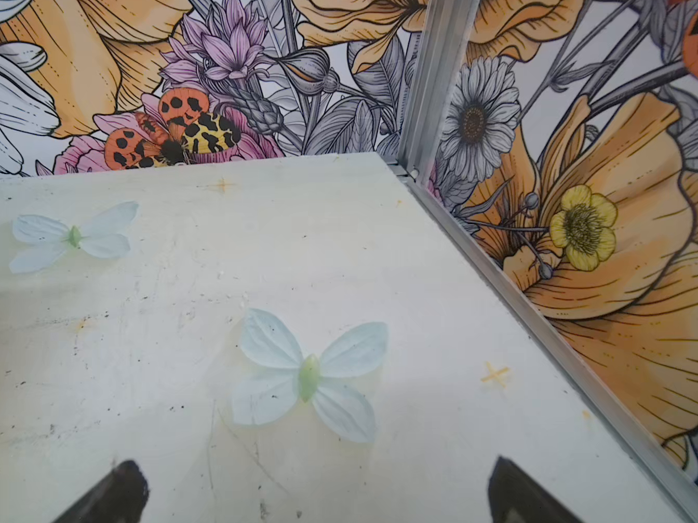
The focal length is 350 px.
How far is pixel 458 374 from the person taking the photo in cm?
23.5

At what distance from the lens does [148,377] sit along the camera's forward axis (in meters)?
0.20

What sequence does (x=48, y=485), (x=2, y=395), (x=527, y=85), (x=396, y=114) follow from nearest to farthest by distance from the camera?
(x=48, y=485)
(x=2, y=395)
(x=527, y=85)
(x=396, y=114)

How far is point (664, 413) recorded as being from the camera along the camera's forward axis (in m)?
0.27

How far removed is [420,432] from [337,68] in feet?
1.22

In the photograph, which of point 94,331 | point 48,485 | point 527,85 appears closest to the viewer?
point 48,485

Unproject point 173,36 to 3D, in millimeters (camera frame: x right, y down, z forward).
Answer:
(-175, -208, 338)

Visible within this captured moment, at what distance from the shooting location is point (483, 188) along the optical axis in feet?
1.36

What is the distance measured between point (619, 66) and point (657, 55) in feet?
0.07

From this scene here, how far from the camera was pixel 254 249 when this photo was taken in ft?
0.98

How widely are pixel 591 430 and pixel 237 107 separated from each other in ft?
1.37

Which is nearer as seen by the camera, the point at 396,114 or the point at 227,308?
the point at 227,308

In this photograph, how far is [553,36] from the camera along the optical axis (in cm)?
31.8

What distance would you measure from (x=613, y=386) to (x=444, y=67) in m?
0.35

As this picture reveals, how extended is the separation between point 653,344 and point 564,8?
0.834 ft

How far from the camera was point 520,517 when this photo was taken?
78 mm

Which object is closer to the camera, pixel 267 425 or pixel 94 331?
pixel 267 425

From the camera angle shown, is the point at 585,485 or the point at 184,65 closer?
the point at 585,485

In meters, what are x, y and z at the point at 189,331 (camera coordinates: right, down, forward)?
(-0.112, 0.046, 0.230)

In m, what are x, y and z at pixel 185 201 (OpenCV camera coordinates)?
(-0.166, -0.056, 0.338)

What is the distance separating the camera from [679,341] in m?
0.26

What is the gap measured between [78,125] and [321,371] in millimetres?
363

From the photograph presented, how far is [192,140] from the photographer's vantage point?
40.2 cm
